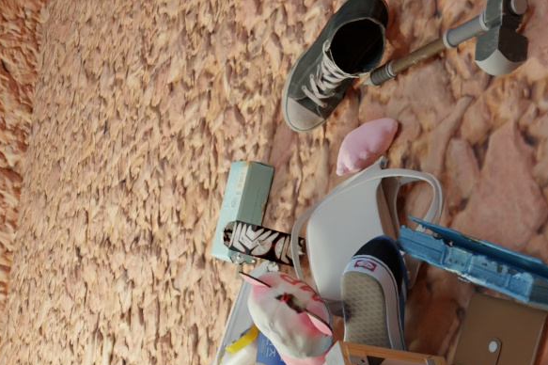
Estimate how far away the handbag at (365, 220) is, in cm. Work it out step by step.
Edges: (299, 276), (429, 173)
Physical size ~ 21.4 cm
Size in pixels = sqrt((429 - 299)**2 + (276 - 173)**2) = 166 px
Focal length ~ 860 px
Distance = focal length * physical size / size in pixels = 860 * 21.4 / 166 = 110.9 cm
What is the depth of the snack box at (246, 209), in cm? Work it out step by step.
Edges: (254, 161), (229, 262)
Physical size ~ 18.0 cm
Size in pixels = sqrt((254 - 229)**2 + (262 - 161)**2) = 104 px
Distance = focal length * physical size / size in pixels = 860 * 18.0 / 104 = 148.8 cm
